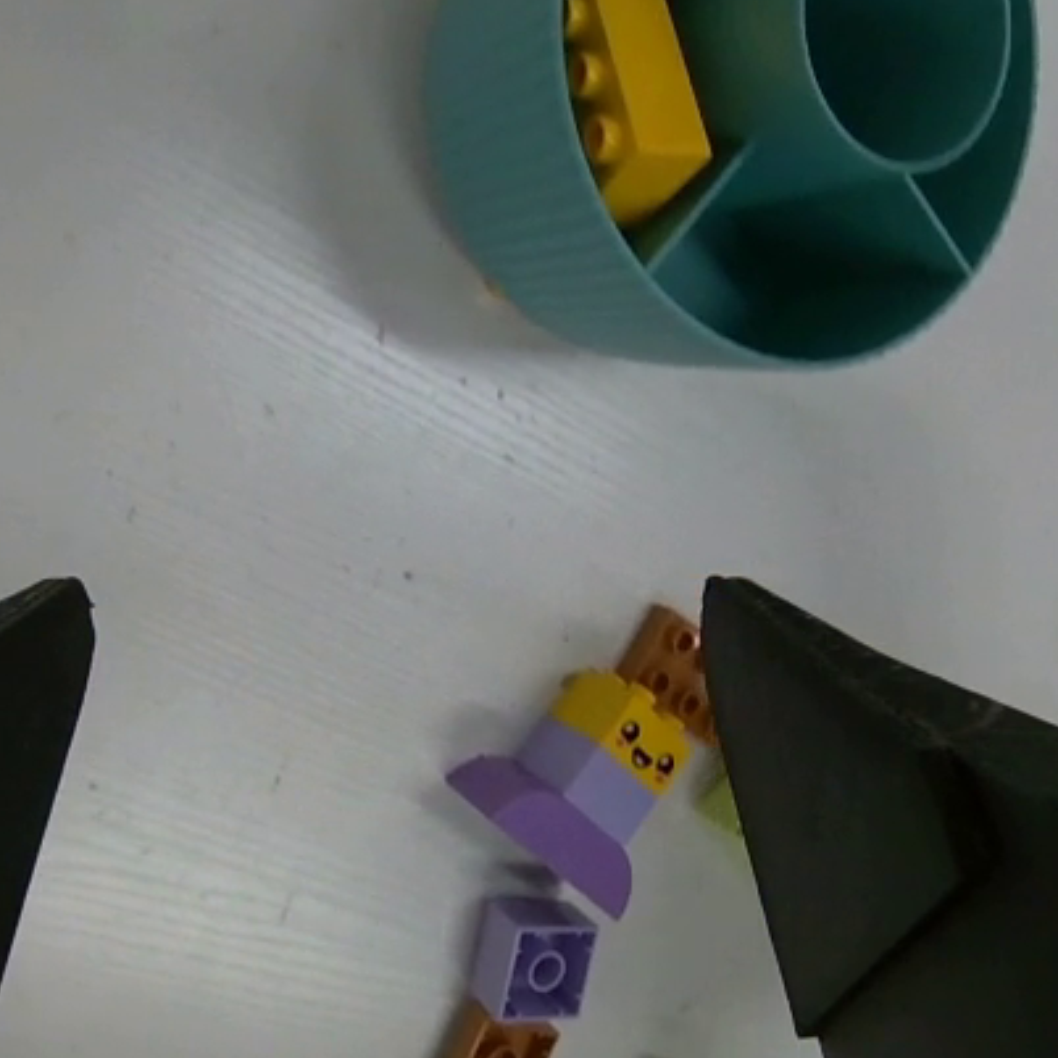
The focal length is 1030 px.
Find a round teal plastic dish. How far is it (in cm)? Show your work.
Position in the image: (856, 38)
Opposite edges: (427, 105), (1032, 105)
Size in pixels = 1032 - 427 = 605 px
Real size ≈ 16.2 cm
Distance = focal length * real size / size in pixels = 1030 * 16.2 / 605 = 27.6 cm
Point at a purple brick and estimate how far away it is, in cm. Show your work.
Position in the image: (535, 940)
Opposite edges: (476, 950), (587, 972)
Size in pixels = sqrt((587 - 476)^2 + (972 - 950)^2) = 113 px
Real size ≈ 3.8 cm
Distance = focal length * real size / size in pixels = 1030 * 3.8 / 113 = 34.6 cm
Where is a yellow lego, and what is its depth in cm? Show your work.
Position in the image: (627, 80)
Opposite edges: (568, 78), (676, 45)
Size in pixels = sqrt((676 - 568)^2 + (78 - 45)^2) = 113 px
Real size ≈ 2.5 cm
Distance = focal length * real size / size in pixels = 1030 * 2.5 / 113 = 22.8 cm
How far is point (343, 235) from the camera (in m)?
0.296
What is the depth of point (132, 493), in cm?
28.0
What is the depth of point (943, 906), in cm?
8.1
